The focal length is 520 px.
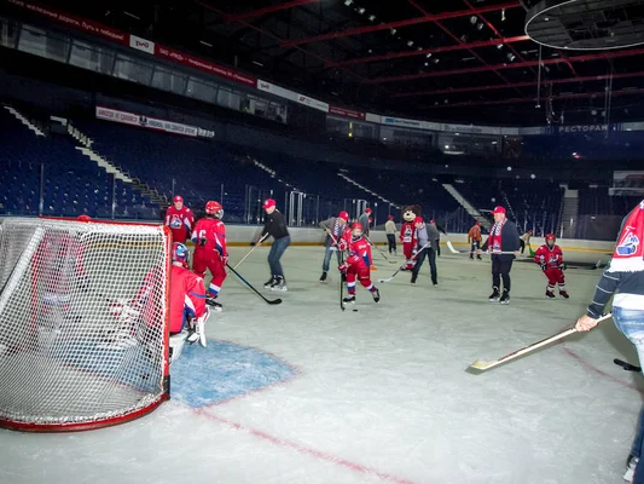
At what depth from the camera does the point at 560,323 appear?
20.9ft

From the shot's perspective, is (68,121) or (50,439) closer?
(50,439)

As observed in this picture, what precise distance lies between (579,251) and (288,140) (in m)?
15.9

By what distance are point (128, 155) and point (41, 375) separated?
17258 millimetres

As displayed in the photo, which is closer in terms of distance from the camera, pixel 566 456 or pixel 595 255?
pixel 566 456

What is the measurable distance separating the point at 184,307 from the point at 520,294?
6.69 metres

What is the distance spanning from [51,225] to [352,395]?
2.18 meters

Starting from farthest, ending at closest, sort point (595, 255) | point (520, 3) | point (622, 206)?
point (622, 206), point (595, 255), point (520, 3)

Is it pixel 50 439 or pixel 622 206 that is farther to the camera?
pixel 622 206

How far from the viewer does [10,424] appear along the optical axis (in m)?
2.62

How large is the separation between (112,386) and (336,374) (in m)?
1.52

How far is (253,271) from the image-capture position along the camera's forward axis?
10778 mm

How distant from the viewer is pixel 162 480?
2.21 metres

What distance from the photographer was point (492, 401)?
3.33 metres

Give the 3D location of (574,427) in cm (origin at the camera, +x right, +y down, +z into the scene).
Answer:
(144, 106, 297)

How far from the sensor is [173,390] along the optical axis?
331 cm

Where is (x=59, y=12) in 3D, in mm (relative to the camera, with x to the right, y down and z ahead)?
(-8268, -7219, 16308)

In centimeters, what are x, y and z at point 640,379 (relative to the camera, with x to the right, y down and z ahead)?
(242, 104, 397)

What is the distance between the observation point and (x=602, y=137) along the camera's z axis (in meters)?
33.2

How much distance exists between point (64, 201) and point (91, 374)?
42.3 ft

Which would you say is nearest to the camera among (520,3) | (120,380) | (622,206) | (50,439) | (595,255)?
(50,439)

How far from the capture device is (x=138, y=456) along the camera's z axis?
7.89 ft

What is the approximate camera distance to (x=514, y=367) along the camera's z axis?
4.15 m
